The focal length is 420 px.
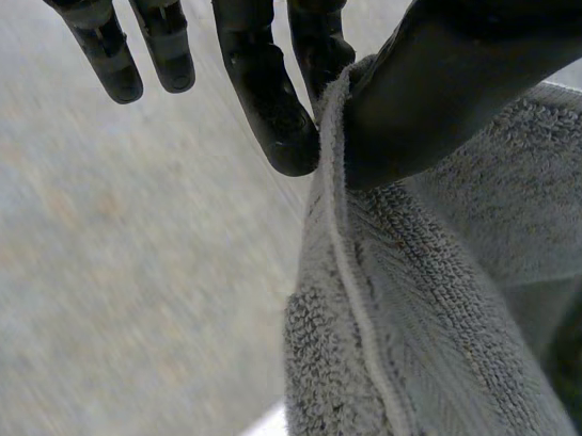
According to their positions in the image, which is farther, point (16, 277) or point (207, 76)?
point (207, 76)

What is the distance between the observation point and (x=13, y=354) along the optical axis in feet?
1.873

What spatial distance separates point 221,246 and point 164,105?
240mm

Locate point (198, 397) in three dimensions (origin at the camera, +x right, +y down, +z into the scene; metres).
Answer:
(-0.140, 0.271, 0.640)

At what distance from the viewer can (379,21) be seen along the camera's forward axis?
2.622 ft

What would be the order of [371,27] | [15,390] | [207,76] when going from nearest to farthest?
1. [15,390]
2. [207,76]
3. [371,27]

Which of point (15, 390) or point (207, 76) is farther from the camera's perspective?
point (207, 76)

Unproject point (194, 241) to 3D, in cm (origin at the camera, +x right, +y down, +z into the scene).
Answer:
(-14.9, 3.6, 65.6)

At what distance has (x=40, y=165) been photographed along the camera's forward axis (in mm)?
597

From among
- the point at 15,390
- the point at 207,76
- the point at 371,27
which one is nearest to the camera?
the point at 15,390

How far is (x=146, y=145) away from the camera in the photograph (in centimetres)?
64.5

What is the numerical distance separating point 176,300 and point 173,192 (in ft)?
0.541

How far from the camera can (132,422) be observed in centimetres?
60.9

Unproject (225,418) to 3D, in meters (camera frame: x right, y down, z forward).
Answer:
(-0.100, 0.308, 0.649)

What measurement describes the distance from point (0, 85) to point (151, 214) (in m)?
0.271

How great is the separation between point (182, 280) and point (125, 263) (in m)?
0.086

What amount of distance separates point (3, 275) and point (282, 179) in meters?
0.423

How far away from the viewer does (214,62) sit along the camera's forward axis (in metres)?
0.689

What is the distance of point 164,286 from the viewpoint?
63.7 cm

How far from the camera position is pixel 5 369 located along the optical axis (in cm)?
56.7

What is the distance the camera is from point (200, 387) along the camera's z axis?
2.103 ft

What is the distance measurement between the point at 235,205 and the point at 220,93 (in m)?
0.187
